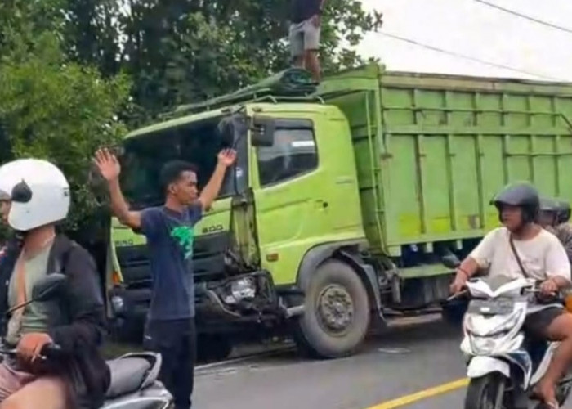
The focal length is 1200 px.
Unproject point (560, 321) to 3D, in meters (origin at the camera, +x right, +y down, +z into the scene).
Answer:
(1.56, 0.66, 6.80)

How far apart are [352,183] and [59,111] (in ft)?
12.0

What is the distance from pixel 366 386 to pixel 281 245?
2.16 meters

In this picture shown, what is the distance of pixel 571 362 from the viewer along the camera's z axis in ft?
22.7

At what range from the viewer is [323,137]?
12.0 metres

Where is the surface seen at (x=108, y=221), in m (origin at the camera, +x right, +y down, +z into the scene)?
(-2.24, 0.21, 15.12)

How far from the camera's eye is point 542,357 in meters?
6.94

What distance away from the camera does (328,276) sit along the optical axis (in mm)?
11852

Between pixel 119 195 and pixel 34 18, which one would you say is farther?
pixel 34 18

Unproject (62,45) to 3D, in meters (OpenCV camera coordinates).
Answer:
(-2.99, -2.13, 16.05)

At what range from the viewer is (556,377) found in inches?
270

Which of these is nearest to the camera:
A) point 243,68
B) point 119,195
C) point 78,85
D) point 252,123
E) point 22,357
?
point 22,357

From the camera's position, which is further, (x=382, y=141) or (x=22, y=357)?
(x=382, y=141)

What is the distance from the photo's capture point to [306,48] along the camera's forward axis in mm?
14312

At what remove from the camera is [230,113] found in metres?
11.3

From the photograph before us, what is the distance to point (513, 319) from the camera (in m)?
6.64

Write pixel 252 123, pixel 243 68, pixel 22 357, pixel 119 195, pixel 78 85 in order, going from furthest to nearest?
pixel 243 68, pixel 78 85, pixel 252 123, pixel 119 195, pixel 22 357

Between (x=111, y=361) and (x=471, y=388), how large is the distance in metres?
2.39

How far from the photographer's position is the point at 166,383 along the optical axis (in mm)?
6488

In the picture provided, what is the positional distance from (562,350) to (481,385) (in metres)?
0.59

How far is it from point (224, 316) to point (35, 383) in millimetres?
6829

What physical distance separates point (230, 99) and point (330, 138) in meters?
1.38
